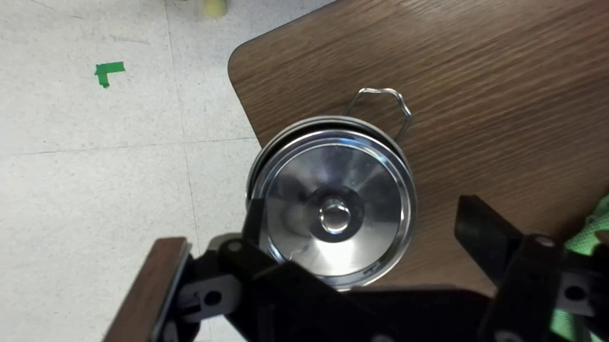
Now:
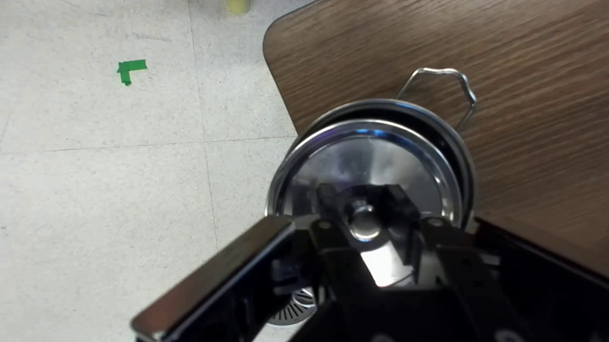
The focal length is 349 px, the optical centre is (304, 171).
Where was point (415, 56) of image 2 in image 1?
[359, 77]
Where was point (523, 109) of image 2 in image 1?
[451, 122]
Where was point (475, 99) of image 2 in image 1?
[410, 114]
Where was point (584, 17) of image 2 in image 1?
[498, 45]
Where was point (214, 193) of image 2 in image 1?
[194, 193]
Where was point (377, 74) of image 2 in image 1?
[328, 92]
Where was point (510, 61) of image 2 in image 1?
[439, 81]
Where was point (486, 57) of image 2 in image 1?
[419, 78]
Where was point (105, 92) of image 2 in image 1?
[83, 94]
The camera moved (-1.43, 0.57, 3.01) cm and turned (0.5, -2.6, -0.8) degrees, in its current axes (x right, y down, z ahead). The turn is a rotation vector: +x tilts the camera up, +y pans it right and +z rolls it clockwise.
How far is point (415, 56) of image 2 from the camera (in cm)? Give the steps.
Same point in image 1: (359, 77)
Lens distortion: small
Without the rotation = (359, 77) rotated by (-0.5, 2.6, 0.8) degrees = (377, 80)
Disparity in x = 377 - 415 = -38 px
Pixels from centre = 377 - 304 = 73 px
Depth = (focal length * move right - pixels from centre * move ahead) / disparity = (349 * (-1.43) - 73 * 3.01) / (-38) = (-499.07 - 219.73) / (-38) = -718.8 / (-38) = 18.9 cm
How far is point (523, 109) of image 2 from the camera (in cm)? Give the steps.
Same point in image 1: (451, 122)
Lens distortion: small
Without the rotation = (451, 122) rotated by (-0.5, 2.6, 0.8) degrees = (471, 126)
Disparity in x = 471 - 523 = -52 px
Pixels from centre = 471 - 304 = 167 px
Depth = (focal length * move right - pixels from centre * move ahead) / disparity = (349 * (-1.43) - 167 * 3.01) / (-52) = (-499.07 - 502.67) / (-52) = -1001.74 / (-52) = 19.3 cm
